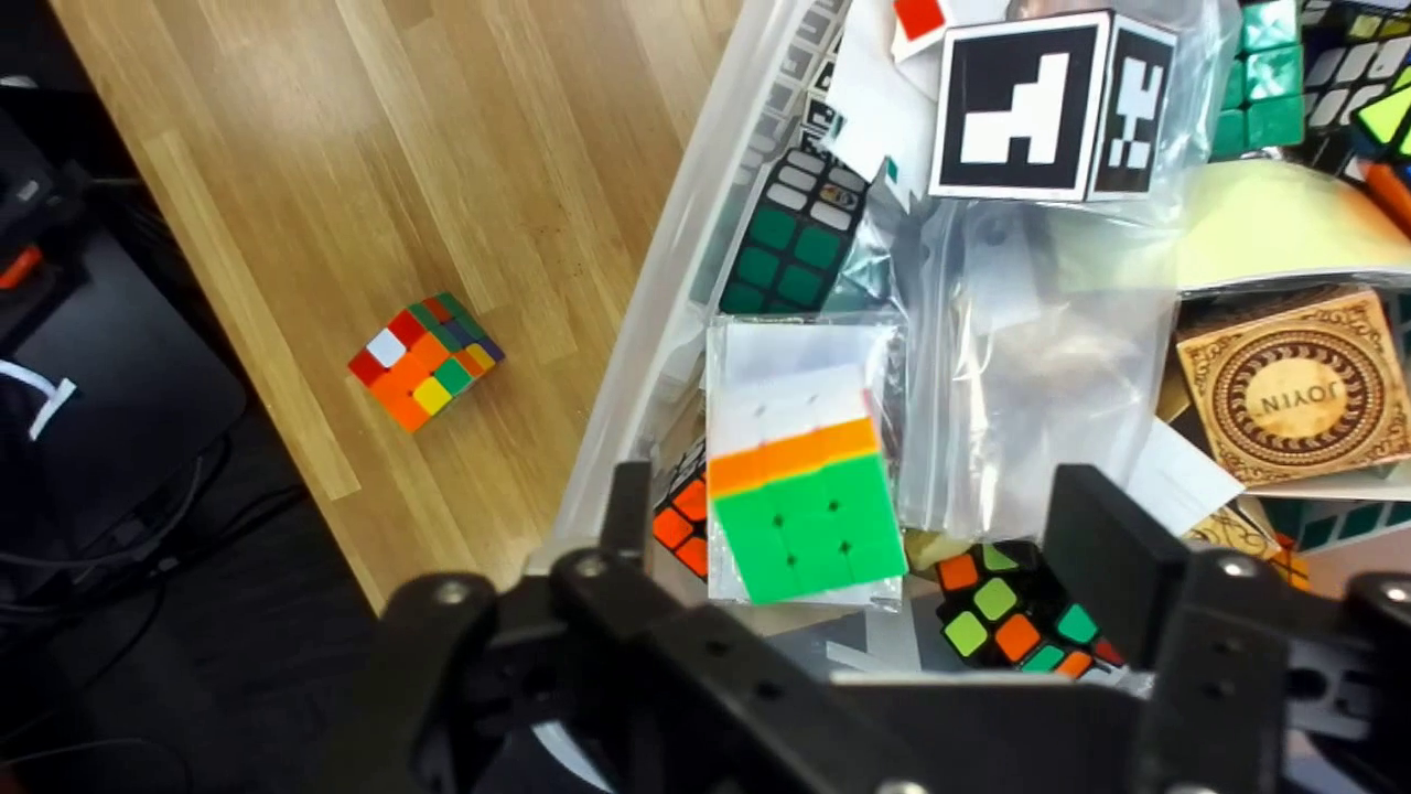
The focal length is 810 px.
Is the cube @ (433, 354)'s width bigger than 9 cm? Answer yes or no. No
